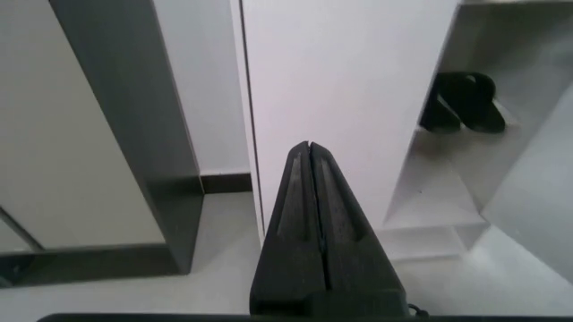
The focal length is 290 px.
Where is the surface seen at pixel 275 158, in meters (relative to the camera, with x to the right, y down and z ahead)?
(-0.014, -0.012, 0.500)

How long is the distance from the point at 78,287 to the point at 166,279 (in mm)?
220

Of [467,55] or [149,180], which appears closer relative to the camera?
[149,180]

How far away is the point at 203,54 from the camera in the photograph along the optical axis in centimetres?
68.2

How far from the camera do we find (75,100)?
40.4cm

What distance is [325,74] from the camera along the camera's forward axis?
1.331 ft

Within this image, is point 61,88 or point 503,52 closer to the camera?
point 61,88

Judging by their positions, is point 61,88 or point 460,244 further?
point 460,244

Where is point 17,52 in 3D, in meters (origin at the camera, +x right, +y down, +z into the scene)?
(-0.322, -0.138, 0.359)

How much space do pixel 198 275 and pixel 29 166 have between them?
1.450ft

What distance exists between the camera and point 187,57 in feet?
2.255

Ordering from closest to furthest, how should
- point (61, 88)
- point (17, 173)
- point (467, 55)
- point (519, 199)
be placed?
point (61, 88)
point (17, 173)
point (519, 199)
point (467, 55)

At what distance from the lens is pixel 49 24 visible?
1.110 feet

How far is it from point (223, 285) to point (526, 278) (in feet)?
2.484

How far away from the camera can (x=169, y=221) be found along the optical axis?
25.26 inches

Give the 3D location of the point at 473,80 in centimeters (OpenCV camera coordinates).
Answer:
(42.1, -18.8, 65.0)

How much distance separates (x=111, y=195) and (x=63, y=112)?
177mm

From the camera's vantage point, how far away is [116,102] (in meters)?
0.453

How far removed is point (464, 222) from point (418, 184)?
136 mm

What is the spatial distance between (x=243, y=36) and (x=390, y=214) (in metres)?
0.538

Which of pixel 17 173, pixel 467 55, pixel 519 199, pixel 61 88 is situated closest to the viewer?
pixel 61 88

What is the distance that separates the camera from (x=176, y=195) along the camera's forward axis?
69.7 centimetres

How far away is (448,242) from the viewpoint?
0.775 m
